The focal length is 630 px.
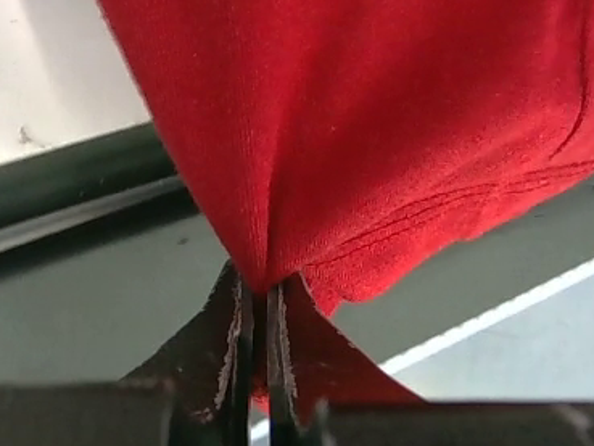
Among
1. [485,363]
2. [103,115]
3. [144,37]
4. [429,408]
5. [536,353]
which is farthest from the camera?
[536,353]

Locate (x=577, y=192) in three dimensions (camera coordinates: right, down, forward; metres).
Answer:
(0.128, -0.014, 0.293)

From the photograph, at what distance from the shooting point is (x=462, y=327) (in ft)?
1.02

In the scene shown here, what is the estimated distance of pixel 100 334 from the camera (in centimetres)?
19.4

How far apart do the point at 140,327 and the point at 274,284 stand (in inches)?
3.64

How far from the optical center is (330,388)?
76 mm

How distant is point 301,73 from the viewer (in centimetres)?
14.1

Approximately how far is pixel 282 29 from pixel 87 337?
11.4 cm

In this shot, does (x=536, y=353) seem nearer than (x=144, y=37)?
No

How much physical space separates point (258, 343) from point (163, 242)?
0.316 feet

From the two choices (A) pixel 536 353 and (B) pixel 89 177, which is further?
(A) pixel 536 353

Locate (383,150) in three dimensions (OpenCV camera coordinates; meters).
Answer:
(0.020, -0.017, 0.145)

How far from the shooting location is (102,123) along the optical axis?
15.9 cm

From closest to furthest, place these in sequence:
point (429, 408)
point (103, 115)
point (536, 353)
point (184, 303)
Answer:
point (429, 408) < point (103, 115) < point (184, 303) < point (536, 353)

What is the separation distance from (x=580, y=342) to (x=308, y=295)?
34.5 centimetres

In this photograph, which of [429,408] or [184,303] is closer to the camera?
[429,408]

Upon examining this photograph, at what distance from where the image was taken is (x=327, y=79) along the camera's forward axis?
0.14 metres

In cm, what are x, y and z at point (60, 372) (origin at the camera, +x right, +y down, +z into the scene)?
(-7.3, 4.6, 19.4)

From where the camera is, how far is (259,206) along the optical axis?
5.00 inches

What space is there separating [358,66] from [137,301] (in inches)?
3.91

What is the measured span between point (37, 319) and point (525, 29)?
0.507 feet

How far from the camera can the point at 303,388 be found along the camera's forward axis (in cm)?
7.6

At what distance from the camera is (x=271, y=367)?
8.7cm
